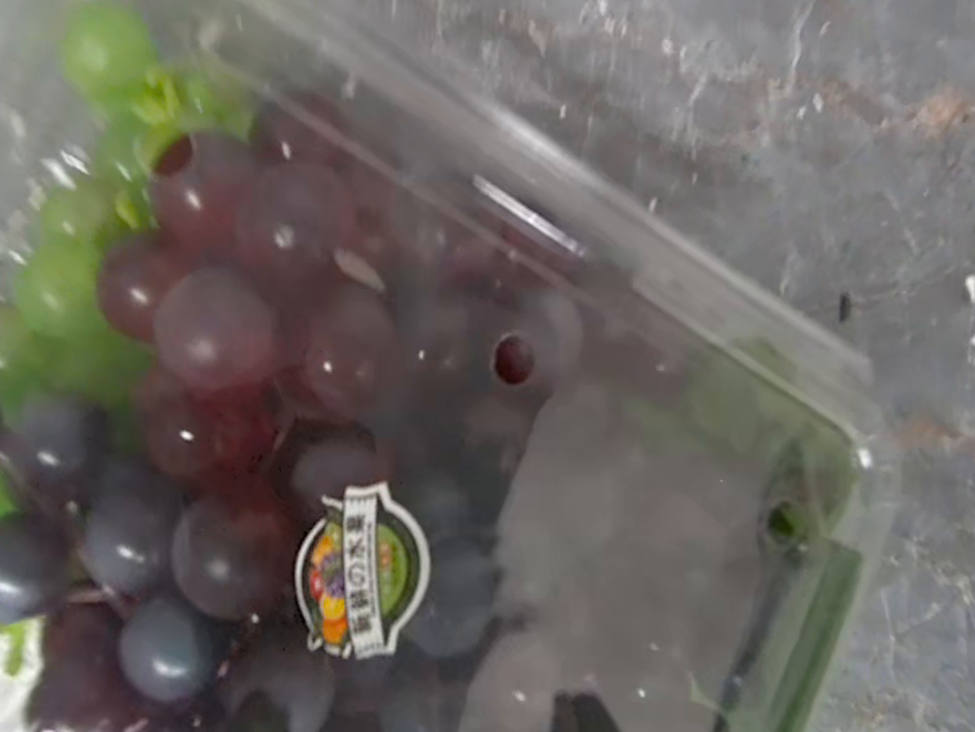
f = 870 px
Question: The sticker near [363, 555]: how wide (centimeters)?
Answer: I'd estimate 2.2 cm.

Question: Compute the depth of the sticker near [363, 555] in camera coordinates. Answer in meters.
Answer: Close to 0.141 m.

